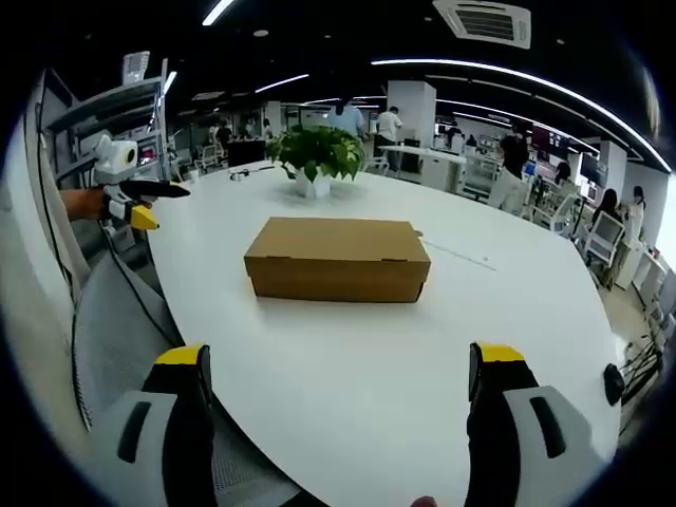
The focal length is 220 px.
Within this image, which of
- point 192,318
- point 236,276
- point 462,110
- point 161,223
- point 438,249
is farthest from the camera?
point 462,110

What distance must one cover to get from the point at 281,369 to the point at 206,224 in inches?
23.56

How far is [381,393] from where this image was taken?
235 millimetres

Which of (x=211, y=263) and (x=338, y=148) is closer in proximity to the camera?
(x=211, y=263)

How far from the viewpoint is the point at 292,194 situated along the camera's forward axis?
907 mm

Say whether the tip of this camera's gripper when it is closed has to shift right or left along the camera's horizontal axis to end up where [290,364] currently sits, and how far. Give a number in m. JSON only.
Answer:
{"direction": "left", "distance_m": 0.077}

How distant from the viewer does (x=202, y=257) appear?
0.492m

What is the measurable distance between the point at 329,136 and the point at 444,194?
0.617 metres

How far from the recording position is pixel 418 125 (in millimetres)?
4690

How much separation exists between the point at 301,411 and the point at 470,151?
5.697 metres

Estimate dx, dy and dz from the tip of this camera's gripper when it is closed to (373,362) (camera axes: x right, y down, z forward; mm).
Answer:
(36, 100, 148)

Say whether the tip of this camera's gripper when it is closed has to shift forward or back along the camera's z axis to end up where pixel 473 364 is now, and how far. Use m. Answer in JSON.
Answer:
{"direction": "back", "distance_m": 0.043}

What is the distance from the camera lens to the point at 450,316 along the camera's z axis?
13.53 inches

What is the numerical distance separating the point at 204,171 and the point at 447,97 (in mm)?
6664

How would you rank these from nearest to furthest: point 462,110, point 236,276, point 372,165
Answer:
point 236,276
point 372,165
point 462,110

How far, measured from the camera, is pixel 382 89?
4872 millimetres

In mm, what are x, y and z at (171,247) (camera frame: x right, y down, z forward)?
(-498, -6, 527)

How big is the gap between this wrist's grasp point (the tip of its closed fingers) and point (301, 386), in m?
0.177

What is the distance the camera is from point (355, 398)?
23.0 centimetres

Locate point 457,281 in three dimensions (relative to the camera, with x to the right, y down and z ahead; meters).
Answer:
(0.253, 0.067, 0.424)

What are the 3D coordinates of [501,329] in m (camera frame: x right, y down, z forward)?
(0.291, 0.142, 0.303)

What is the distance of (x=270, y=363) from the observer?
0.884 ft

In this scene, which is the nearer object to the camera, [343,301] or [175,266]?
[343,301]

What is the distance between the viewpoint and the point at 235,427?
0.184m

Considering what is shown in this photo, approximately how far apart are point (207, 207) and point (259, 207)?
0.258m

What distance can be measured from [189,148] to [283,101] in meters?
3.172

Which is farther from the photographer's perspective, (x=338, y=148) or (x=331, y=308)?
(x=338, y=148)
